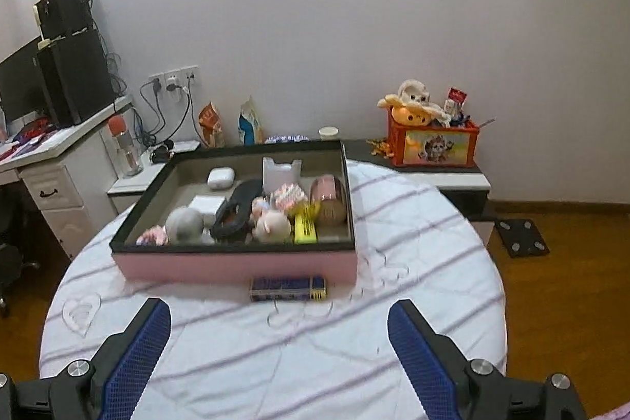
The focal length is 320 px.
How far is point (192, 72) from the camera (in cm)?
122.7
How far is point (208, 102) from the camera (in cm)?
130.6
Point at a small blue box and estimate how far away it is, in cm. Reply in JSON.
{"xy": [286, 288], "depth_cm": 31.9}
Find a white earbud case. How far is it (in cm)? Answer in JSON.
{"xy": [220, 177], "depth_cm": 49.6}
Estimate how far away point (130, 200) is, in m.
1.197
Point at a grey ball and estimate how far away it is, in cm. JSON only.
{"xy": [183, 225], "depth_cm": 34.3}
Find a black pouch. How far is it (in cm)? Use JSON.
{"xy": [237, 204], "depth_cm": 41.3}
